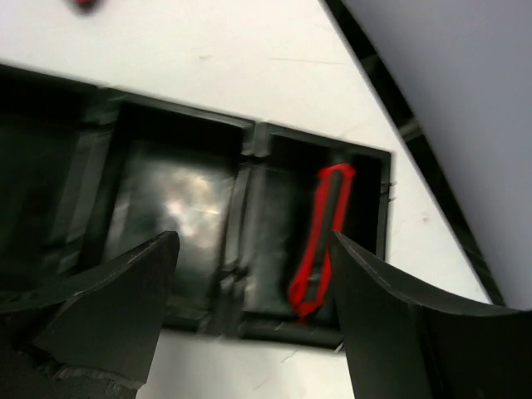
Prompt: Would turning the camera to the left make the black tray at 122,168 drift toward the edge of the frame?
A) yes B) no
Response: B

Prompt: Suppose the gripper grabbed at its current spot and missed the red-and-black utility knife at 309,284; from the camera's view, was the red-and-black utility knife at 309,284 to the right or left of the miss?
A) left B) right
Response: B

